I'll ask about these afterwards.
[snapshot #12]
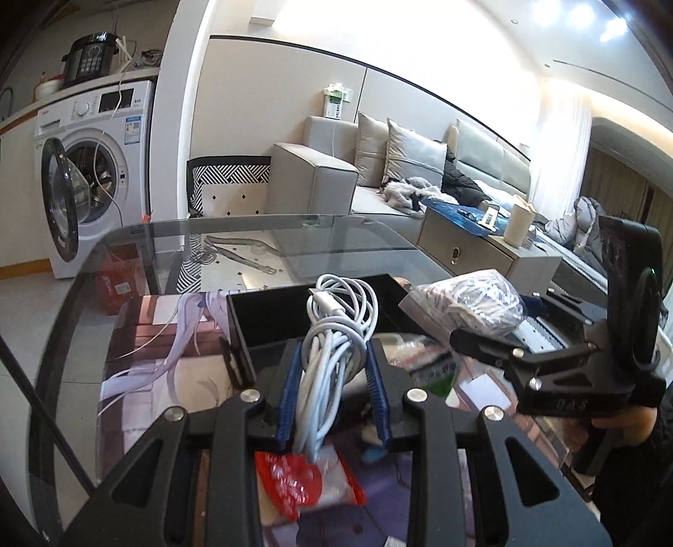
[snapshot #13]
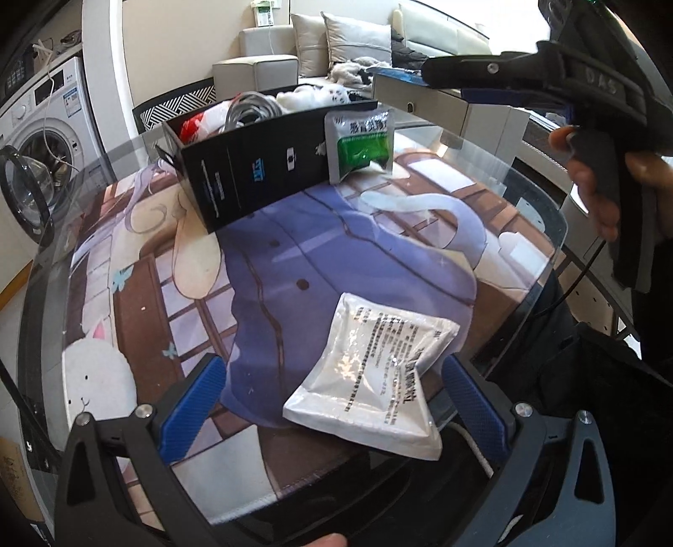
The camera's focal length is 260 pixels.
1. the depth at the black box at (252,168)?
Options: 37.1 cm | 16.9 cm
16.9 cm
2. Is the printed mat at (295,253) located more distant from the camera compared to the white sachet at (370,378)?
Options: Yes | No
Yes
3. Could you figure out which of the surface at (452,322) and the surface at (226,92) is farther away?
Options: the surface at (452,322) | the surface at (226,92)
the surface at (226,92)
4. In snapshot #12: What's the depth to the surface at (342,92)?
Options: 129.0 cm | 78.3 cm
129.0 cm
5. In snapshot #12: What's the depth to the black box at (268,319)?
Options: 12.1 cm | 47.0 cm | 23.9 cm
23.9 cm
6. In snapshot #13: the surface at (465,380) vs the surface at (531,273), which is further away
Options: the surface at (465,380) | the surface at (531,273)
the surface at (531,273)
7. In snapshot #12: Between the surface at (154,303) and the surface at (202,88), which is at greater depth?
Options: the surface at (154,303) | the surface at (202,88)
the surface at (202,88)
